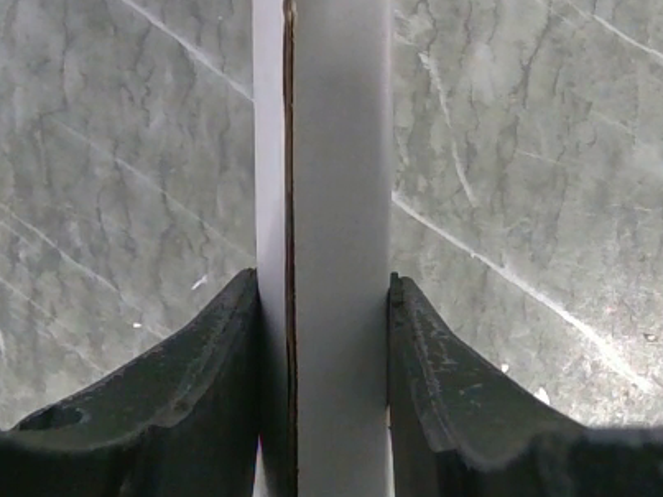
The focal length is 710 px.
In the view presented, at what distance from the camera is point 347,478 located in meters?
0.135

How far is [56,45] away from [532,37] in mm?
142

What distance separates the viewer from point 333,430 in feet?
0.432

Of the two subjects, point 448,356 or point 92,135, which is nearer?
point 448,356

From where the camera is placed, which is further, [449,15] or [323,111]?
[449,15]

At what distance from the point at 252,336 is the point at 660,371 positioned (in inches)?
5.75

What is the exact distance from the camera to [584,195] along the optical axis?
0.670ft

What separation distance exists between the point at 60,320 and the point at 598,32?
18.5cm

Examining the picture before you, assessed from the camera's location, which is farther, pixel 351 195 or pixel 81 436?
pixel 351 195

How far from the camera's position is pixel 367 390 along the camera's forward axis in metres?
0.133

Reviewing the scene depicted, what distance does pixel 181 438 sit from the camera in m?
0.074

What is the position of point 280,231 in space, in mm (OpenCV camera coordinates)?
(-9, -3, 123)

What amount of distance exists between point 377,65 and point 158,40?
10.6 centimetres

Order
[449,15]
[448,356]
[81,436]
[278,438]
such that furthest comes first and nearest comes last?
[449,15], [278,438], [448,356], [81,436]

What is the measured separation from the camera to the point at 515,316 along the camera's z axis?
212mm

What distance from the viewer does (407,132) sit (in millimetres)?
207

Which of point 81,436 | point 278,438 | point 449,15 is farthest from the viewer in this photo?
point 449,15

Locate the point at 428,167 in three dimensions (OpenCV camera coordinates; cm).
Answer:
(2.9, -2.4, 20.8)

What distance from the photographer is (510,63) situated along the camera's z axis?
20.0cm

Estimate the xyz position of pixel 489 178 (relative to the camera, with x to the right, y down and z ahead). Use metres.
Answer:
(0.047, -0.021, 0.206)

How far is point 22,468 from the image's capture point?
4.4cm

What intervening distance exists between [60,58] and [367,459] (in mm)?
154
